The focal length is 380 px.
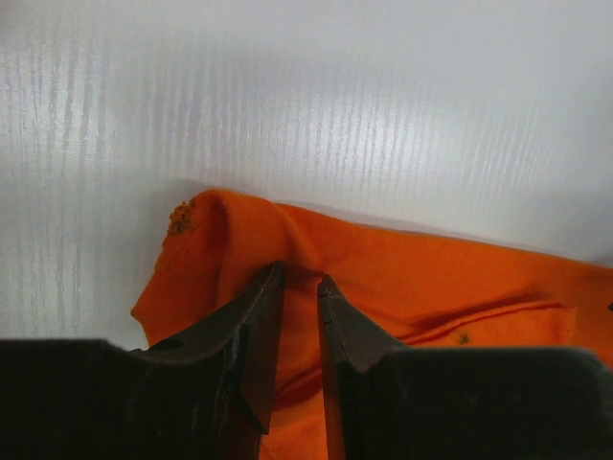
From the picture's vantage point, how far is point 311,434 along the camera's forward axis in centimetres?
16.3

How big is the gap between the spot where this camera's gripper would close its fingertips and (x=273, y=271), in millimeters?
17

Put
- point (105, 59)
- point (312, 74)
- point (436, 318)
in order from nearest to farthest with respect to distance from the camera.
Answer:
point (105, 59) → point (312, 74) → point (436, 318)

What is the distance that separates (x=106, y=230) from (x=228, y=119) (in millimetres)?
58

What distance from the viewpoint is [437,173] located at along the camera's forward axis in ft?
0.559

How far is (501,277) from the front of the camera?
0.617ft

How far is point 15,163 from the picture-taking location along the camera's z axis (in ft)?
0.381

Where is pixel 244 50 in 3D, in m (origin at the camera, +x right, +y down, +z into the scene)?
(-0.022, -0.064, 0.129)

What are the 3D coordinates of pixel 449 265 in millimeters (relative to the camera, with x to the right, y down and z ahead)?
(65, 15, 173)

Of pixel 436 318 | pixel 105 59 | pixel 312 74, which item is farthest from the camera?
pixel 436 318

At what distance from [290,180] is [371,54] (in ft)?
0.191

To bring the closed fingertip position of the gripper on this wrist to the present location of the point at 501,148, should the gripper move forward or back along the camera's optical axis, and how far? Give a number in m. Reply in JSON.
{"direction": "forward", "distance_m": 0.030}

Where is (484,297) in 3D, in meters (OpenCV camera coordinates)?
(0.088, 0.032, 0.187)

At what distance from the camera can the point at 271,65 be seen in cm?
13.4

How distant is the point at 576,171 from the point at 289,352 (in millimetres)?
179

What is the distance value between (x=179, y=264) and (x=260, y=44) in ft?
0.269

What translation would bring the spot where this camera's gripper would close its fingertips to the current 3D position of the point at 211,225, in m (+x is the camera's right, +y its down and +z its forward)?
(-0.028, -0.022, -0.019)

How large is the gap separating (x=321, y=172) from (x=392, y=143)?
0.111ft

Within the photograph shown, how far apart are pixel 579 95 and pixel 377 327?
7.04 inches

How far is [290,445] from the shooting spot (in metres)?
0.160

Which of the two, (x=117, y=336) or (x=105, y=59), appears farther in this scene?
(x=117, y=336)

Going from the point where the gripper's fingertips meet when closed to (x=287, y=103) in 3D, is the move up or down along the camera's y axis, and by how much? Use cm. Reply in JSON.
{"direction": "up", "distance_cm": 6.8}

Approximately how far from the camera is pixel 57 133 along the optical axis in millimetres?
118

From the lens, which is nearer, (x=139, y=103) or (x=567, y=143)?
(x=139, y=103)

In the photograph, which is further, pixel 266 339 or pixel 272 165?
pixel 272 165

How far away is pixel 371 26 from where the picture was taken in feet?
0.466

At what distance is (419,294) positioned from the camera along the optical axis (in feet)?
0.556
